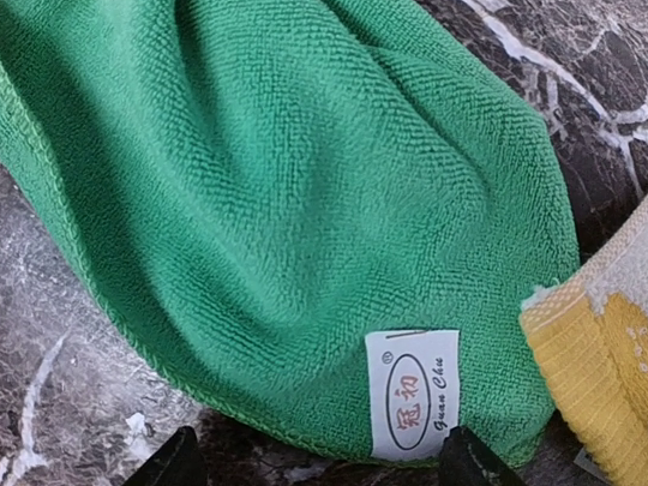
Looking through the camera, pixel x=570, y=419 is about 8.9 cm away.
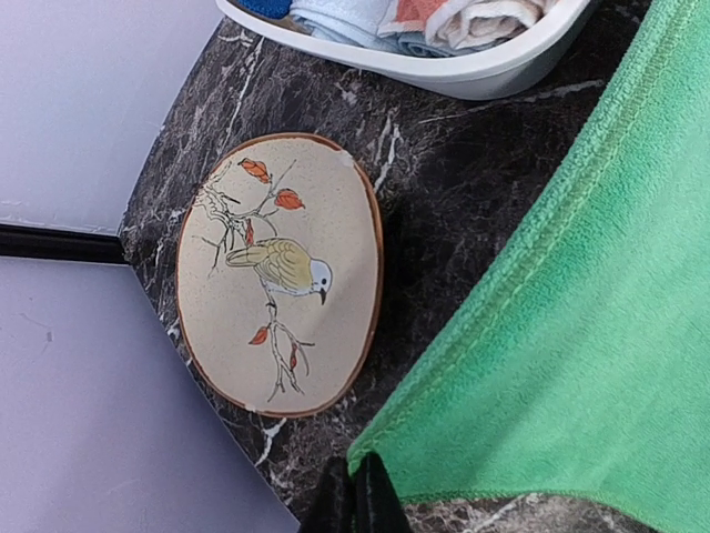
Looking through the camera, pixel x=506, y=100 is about 19.3 cm away.
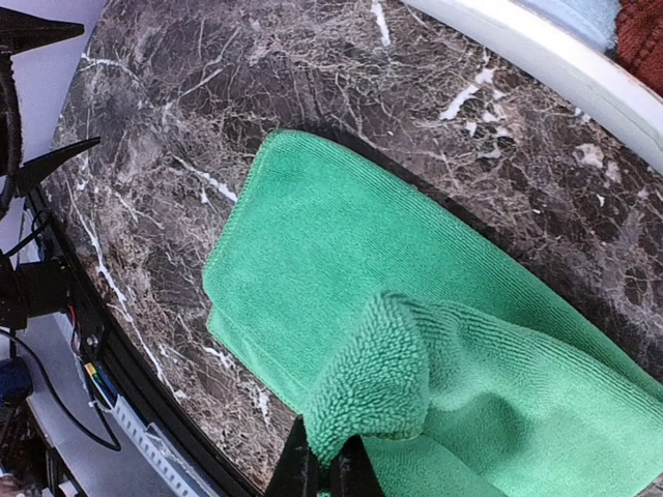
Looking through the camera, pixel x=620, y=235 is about 13.2 cm away.
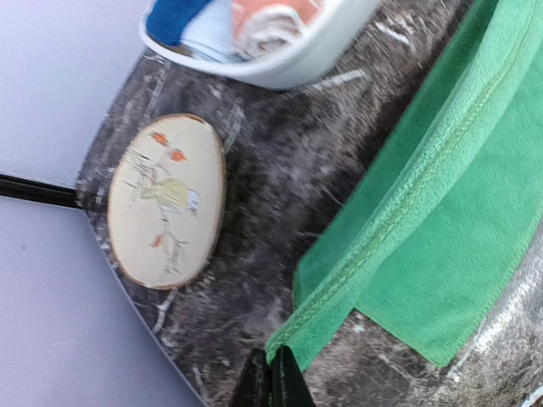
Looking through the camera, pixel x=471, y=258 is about 17.2 cm away.
